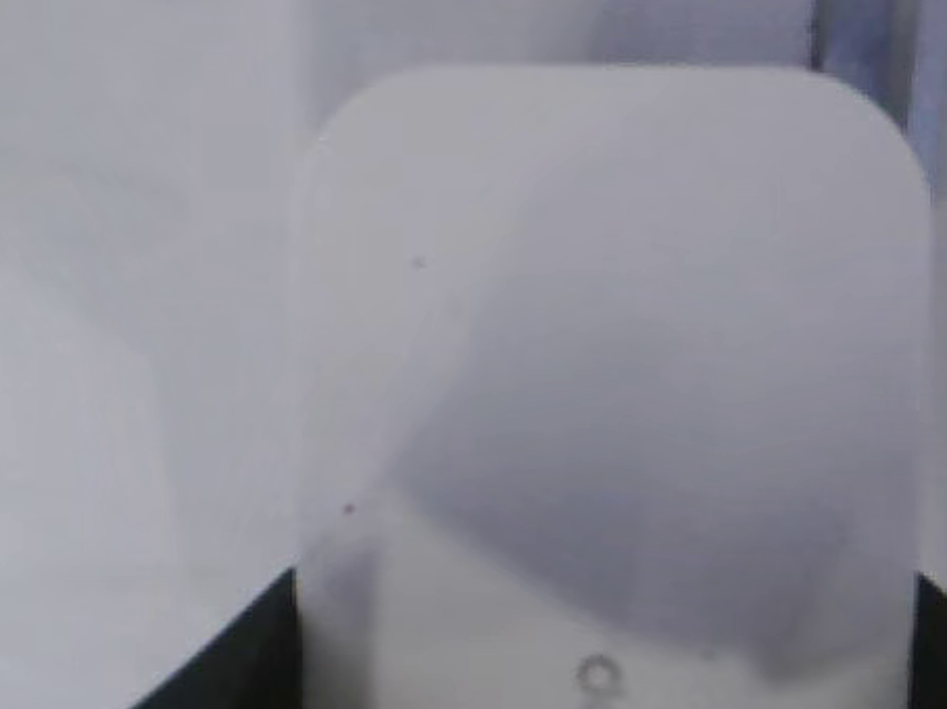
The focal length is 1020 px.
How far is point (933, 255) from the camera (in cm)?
15.4
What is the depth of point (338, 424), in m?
0.10
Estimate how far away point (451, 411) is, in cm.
9.6
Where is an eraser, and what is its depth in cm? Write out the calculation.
Location: (603, 374)
Edges: (308, 508), (917, 516)
Apparent size = √((917 − 308)² + (516 − 508)²) = 609 px
Real size ≈ 5.8 cm
Depth = focal length × real size / apparent size = 1020 × 5.8 / 609 = 9.7 cm
